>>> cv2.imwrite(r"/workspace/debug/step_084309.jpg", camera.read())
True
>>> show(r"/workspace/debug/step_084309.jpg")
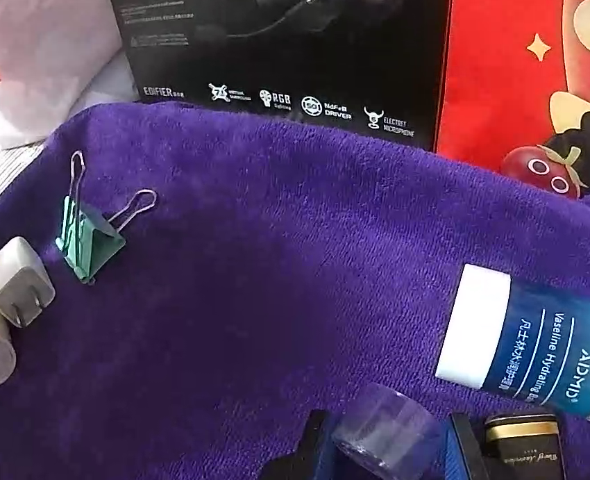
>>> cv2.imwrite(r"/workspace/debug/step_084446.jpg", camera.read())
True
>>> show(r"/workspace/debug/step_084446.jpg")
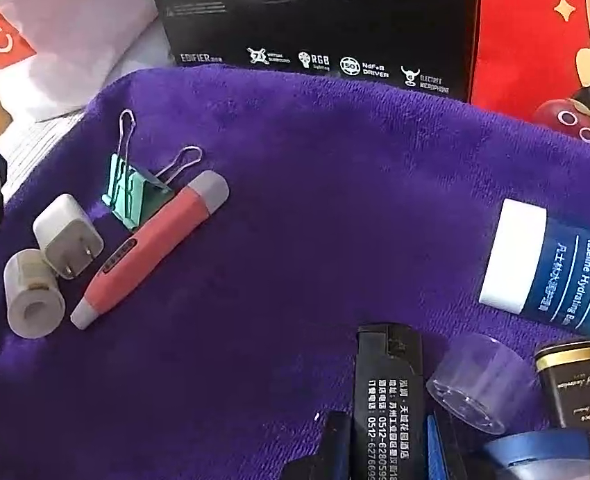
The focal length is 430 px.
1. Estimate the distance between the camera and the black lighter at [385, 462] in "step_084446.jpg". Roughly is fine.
100 mm
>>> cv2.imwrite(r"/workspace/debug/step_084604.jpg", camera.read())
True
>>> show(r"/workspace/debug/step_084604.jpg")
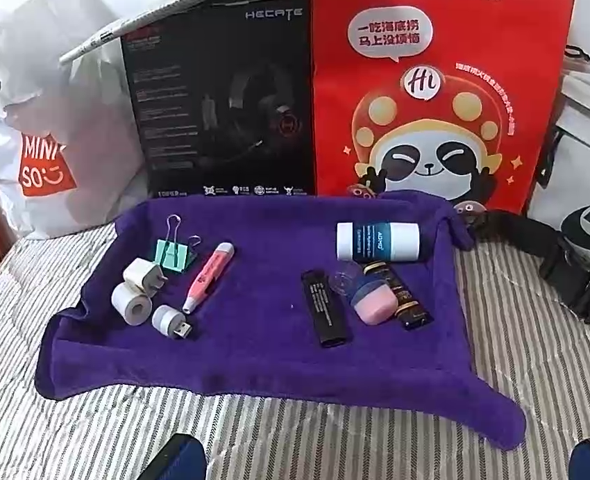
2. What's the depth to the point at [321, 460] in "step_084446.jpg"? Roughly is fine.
87 mm
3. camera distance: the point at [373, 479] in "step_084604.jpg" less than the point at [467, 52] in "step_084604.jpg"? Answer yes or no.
yes
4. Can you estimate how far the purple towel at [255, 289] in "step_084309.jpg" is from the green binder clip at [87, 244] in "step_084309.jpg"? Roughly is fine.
83 mm
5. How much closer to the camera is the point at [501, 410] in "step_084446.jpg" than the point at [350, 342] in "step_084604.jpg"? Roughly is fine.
228 mm
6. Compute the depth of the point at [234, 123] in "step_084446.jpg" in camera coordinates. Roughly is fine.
208 mm
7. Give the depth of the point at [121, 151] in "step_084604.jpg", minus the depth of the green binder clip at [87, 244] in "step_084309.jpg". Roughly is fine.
306 mm
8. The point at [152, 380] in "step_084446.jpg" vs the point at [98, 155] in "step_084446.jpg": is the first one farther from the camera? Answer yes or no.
no
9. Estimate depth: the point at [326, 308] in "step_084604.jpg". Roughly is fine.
343 mm
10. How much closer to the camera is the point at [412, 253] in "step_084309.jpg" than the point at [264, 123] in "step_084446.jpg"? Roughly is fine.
47 mm
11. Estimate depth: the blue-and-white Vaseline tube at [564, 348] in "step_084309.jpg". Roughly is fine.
90 mm
